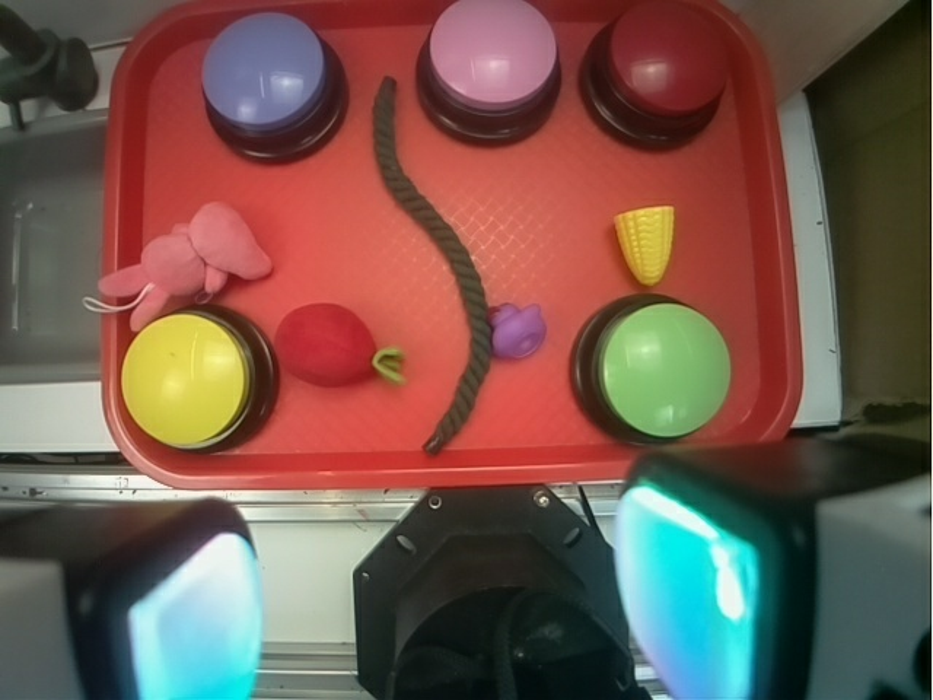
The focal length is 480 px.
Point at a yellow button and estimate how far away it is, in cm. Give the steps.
Location: (185, 375)
Opposite edges: (139, 334), (230, 425)
Size in pixels = sqrt((230 - 139)**2 + (425 - 334)**2) = 129 px
Actual size ~ 6.8 cm
Depth = focal length * actual size / size in pixels = 480 * 6.8 / 129 = 25.3 cm
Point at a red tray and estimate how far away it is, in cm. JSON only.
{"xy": [529, 204], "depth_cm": 28.6}
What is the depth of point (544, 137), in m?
0.29
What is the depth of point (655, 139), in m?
0.28
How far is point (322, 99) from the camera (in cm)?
26.5
